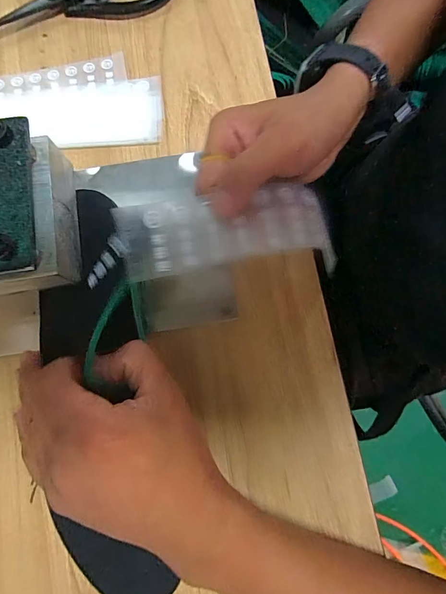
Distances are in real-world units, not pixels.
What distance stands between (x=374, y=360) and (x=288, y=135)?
1.191 feet

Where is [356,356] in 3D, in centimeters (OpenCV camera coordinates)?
(16.5, 7.1, 48.5)

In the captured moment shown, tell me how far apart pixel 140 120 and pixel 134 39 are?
85 millimetres

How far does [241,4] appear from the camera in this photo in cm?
31.6

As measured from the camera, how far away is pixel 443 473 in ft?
3.70

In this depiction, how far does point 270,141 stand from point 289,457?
22.2 centimetres

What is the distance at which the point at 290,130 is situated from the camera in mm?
197

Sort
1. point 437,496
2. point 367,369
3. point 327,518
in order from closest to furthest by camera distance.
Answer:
point 327,518, point 367,369, point 437,496

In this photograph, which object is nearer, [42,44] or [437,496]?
[42,44]

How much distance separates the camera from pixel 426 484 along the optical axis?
1117 mm

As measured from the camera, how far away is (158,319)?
0.935 feet

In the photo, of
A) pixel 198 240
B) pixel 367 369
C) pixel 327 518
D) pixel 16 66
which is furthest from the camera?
pixel 367 369

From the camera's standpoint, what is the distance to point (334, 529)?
28.2 centimetres

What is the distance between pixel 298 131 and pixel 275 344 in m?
0.16

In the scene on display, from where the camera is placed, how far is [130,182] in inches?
11.96

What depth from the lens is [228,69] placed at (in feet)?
1.03

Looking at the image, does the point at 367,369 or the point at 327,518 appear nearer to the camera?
the point at 327,518

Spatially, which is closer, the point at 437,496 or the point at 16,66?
the point at 16,66

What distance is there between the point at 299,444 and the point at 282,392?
38 millimetres

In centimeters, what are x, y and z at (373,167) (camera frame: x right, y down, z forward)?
(15.7, -13.8, 38.6)

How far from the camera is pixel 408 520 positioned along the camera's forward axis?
109.0 centimetres

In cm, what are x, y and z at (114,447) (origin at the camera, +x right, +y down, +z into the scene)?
(-4.9, 6.6, 17.1)

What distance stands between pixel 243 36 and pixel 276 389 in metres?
0.31
